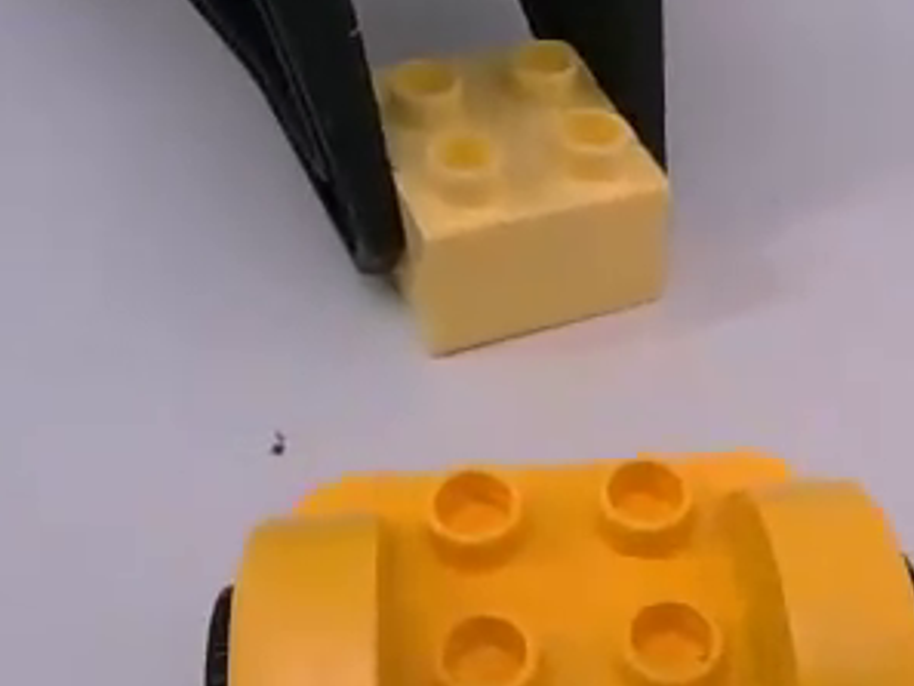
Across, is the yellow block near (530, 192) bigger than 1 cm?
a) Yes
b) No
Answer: a
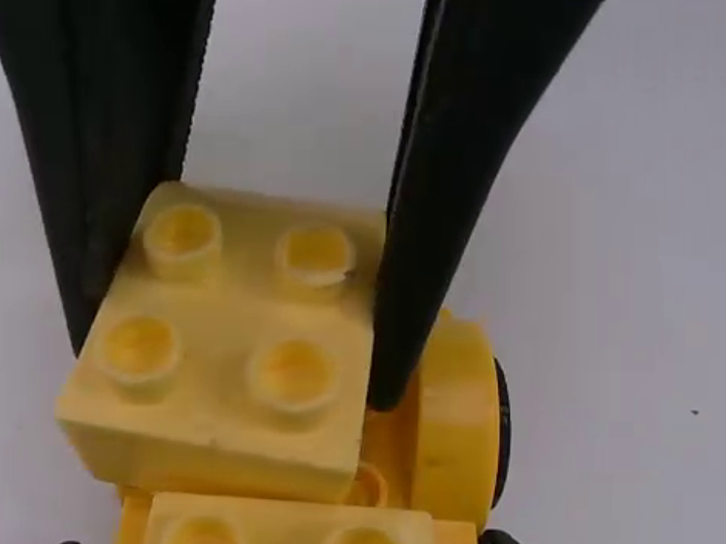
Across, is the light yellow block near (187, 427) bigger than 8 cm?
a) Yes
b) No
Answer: b
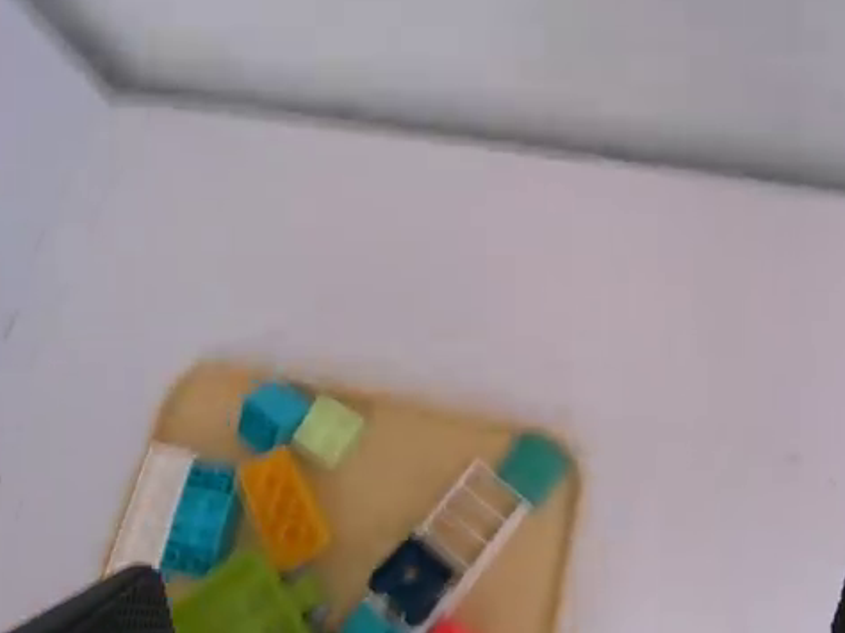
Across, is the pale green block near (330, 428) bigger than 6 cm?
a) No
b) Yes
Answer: a
